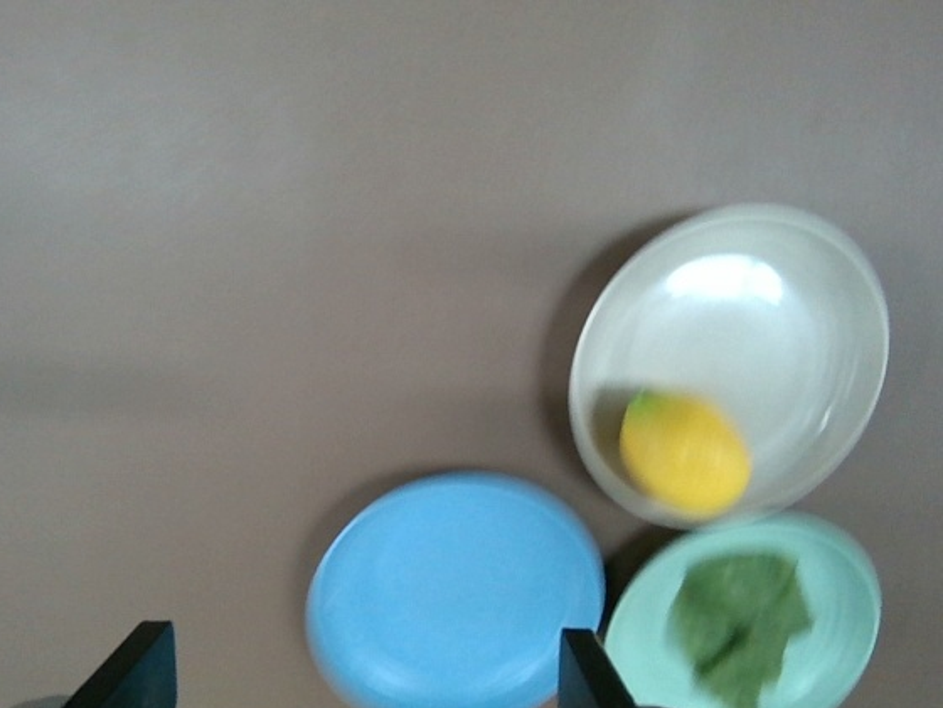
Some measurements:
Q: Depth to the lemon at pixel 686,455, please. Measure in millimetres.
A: 373 millimeters
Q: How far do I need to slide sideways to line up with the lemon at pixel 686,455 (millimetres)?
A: 169 millimeters right
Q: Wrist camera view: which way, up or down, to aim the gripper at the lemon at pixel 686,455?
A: up
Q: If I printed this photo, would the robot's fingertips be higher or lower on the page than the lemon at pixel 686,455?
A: lower
